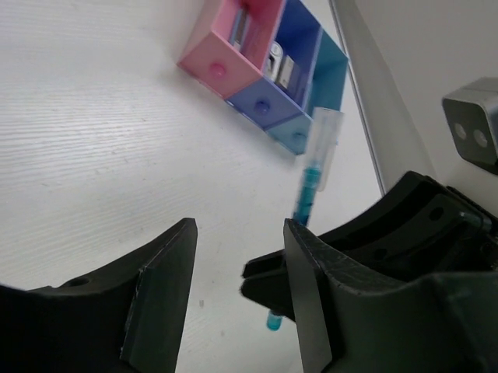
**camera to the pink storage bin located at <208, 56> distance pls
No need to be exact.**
Somewhere near 33 centimetres.

